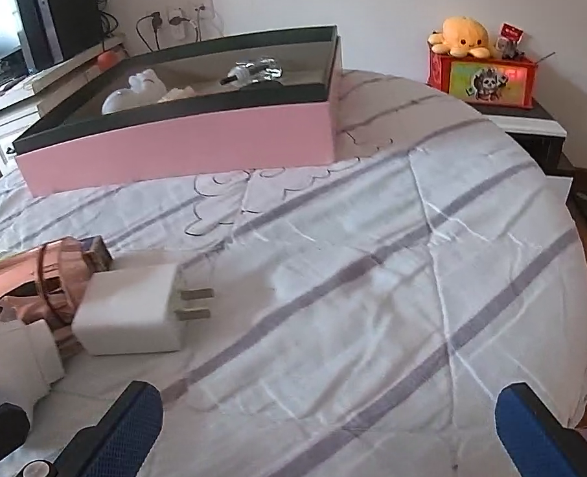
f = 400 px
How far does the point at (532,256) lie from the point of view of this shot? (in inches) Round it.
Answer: 7 inches
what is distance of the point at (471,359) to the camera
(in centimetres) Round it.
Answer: 14 centimetres
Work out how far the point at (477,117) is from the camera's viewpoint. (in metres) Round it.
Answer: 0.31 metres
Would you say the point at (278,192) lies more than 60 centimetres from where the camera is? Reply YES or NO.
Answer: NO
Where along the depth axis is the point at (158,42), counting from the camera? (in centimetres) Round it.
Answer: 128 centimetres
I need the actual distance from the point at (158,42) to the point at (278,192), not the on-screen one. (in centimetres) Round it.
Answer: 134 centimetres
